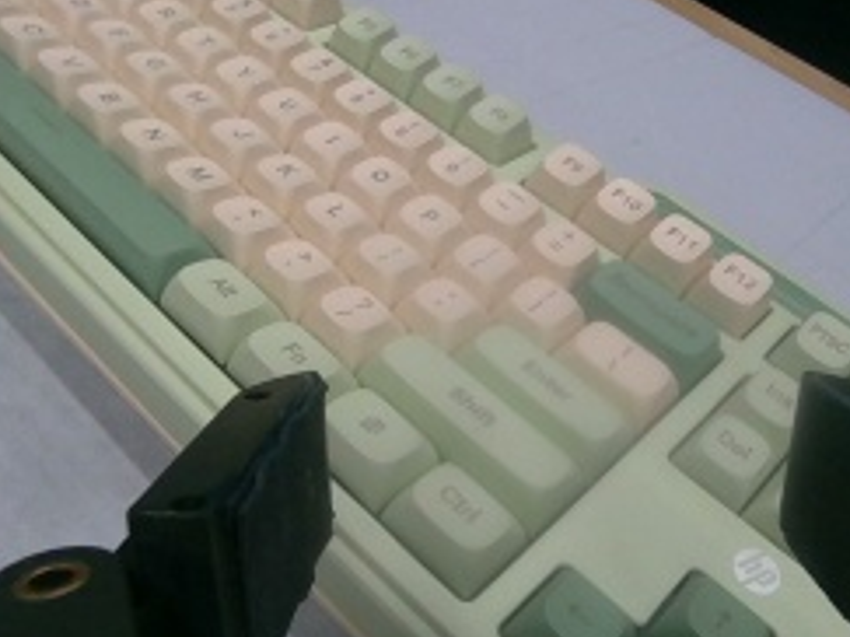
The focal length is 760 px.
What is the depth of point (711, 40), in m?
0.414
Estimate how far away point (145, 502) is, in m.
0.068
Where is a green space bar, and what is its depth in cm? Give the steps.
Position in the image: (141, 236)
Edge pixels: (24, 171), (73, 120)
Apparent size = sqrt((73 - 24)^2 + (171 - 120)^2) = 71 px
Real size: about 1.7 cm
Distance from the camera = focal length * real size / apparent size = 760 * 1.7 / 71 = 18.2 cm
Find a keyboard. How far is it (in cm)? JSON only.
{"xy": [260, 187], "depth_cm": 18.9}
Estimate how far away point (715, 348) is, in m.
0.182
